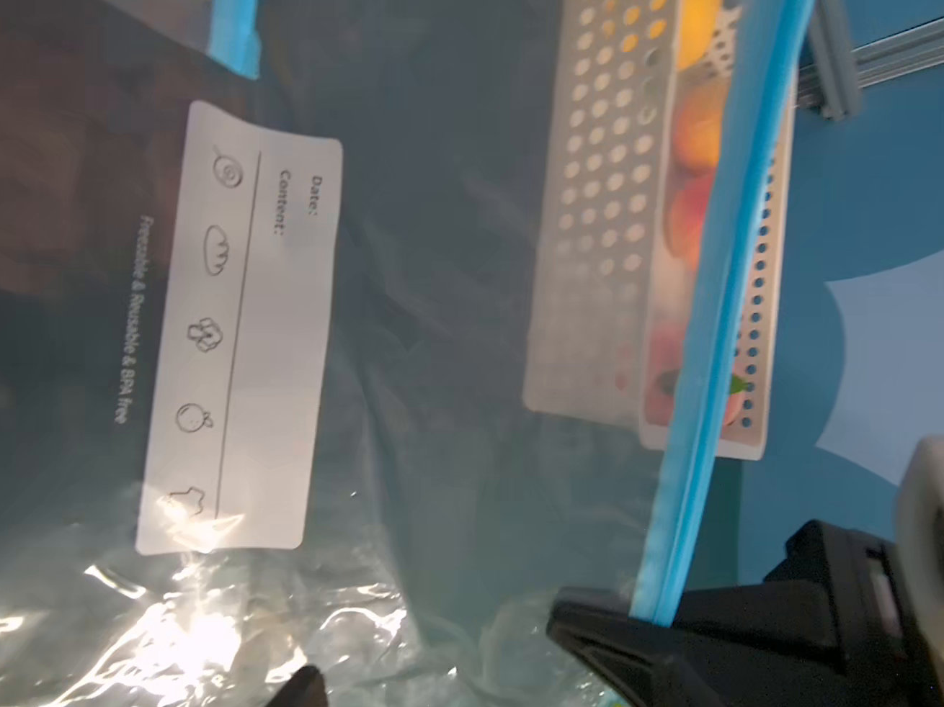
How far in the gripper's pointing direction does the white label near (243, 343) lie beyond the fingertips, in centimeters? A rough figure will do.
approximately 9 cm
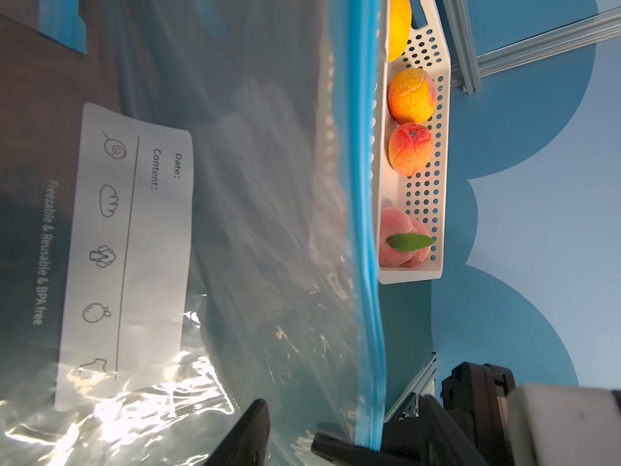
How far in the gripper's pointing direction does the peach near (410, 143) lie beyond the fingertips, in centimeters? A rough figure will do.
approximately 34 cm
